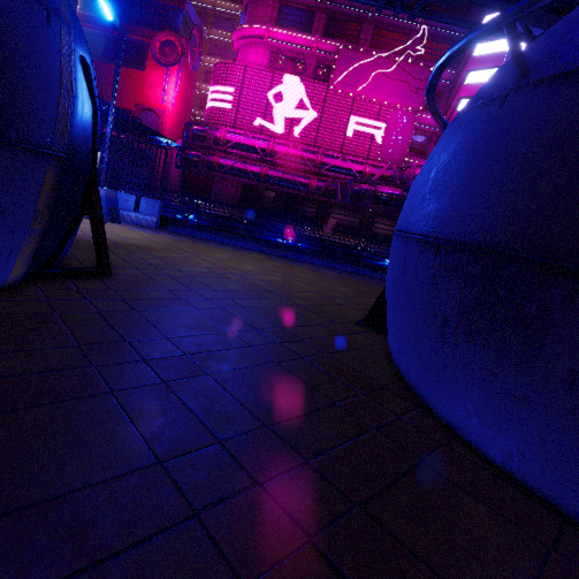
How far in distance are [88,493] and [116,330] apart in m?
2.27

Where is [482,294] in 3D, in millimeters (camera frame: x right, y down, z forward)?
(1583, 27, 3023)

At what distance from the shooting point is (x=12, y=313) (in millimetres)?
3846

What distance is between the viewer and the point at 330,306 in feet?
24.4

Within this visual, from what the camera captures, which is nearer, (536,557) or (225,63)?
(536,557)

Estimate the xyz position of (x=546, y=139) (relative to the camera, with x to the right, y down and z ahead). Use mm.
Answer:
(1956, -1148, 2748)

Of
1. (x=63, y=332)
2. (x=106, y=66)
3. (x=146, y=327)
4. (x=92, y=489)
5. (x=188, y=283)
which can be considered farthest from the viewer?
(x=106, y=66)

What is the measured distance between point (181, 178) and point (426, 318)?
52.3 m

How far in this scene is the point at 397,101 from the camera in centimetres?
3649

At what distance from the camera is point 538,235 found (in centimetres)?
263

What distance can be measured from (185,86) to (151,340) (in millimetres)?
55036

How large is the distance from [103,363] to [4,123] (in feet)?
8.16

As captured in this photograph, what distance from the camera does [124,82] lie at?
148 ft

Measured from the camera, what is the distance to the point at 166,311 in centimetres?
498

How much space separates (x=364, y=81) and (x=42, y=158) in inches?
1540

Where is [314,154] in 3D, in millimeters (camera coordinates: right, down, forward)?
(2576, -13767, 36643)

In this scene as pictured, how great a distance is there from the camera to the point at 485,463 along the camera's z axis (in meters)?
3.18

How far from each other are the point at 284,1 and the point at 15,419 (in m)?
45.6

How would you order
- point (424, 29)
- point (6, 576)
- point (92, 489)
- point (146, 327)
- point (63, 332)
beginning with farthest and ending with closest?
point (424, 29) > point (146, 327) > point (63, 332) > point (92, 489) > point (6, 576)

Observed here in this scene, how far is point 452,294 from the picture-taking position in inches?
131

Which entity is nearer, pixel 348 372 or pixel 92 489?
pixel 92 489

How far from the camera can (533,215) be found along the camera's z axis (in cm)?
269

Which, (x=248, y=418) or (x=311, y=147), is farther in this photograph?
(x=311, y=147)
